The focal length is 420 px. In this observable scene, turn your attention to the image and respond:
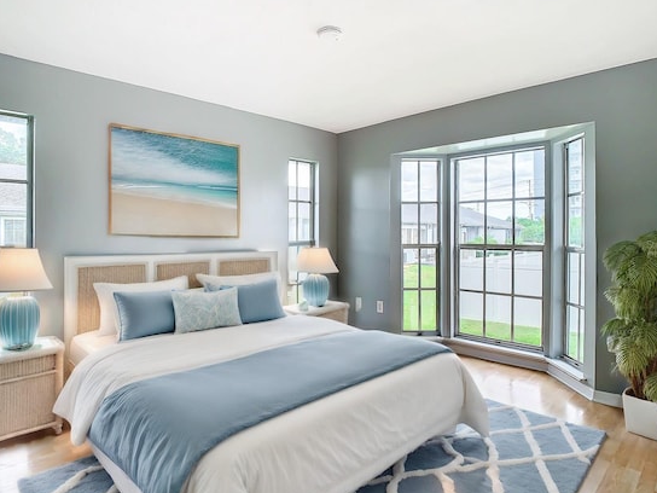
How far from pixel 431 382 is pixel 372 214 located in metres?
2.67

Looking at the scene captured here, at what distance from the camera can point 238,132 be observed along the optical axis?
412 centimetres

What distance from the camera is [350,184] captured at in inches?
199

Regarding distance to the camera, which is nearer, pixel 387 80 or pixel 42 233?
pixel 42 233

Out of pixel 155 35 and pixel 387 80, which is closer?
pixel 155 35

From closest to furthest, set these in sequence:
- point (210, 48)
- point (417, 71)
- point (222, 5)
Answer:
point (222, 5)
point (210, 48)
point (417, 71)

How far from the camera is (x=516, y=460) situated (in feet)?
8.01

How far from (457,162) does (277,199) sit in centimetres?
202

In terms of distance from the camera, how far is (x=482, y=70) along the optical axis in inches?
129

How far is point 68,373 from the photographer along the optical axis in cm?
294

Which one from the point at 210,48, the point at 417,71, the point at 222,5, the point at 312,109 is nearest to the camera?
the point at 222,5

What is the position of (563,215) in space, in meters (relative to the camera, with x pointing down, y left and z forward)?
(-0.29, -2.17, 3.99)

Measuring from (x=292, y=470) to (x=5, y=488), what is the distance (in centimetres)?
162

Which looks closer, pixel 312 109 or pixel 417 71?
pixel 417 71

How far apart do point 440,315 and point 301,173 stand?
2268 mm

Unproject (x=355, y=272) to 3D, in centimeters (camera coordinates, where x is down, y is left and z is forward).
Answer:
(31, -32, 499)

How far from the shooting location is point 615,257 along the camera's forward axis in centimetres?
299

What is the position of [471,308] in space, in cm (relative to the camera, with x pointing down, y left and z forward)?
(68, -156, 463)

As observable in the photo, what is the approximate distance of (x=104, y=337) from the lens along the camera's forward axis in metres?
2.91

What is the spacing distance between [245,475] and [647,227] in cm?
321

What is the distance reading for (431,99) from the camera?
156 inches

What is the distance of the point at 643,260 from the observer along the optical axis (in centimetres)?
279

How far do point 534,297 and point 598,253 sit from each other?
38.0 inches
